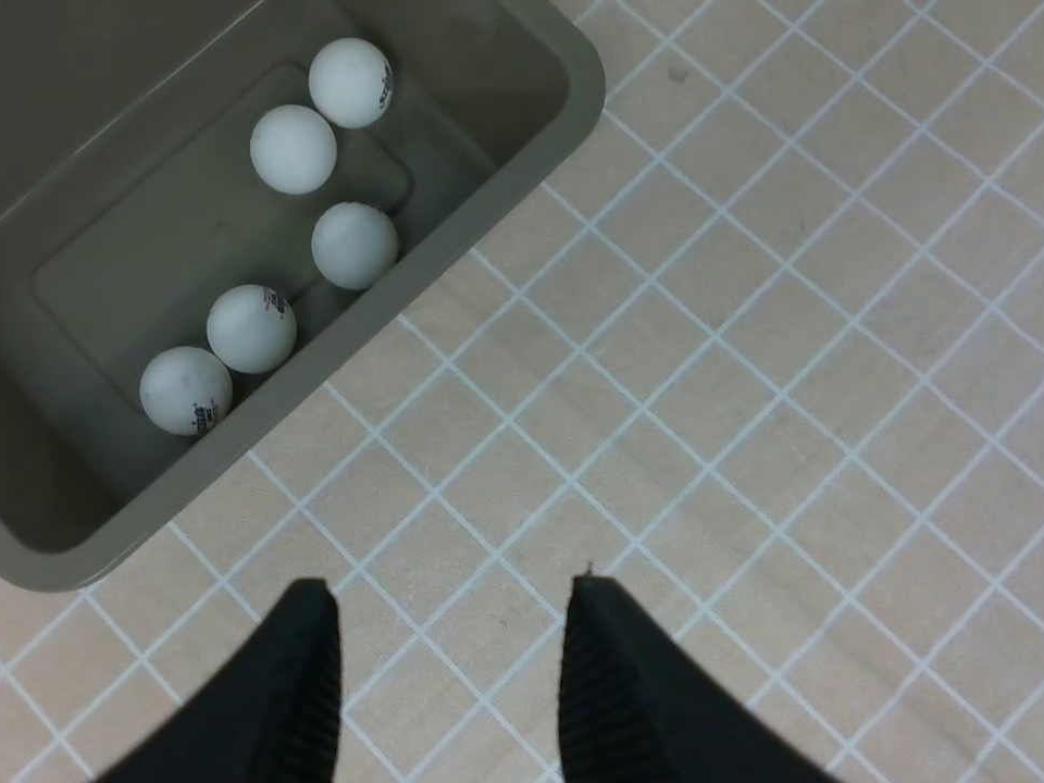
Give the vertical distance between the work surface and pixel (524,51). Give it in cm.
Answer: 7.7 cm.
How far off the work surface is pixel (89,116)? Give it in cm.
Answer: 2.5 cm.
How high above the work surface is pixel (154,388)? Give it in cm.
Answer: 3.0 cm.
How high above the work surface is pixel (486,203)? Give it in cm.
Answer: 9.1 cm.
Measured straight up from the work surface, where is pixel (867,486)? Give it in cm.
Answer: 0.0 cm.
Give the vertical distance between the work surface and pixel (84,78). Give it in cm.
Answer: 5.0 cm.
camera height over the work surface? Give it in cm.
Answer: 44.5 cm.
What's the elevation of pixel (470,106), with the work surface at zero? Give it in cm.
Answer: 1.8 cm.
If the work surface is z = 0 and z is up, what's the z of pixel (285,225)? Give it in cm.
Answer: 0.0 cm.
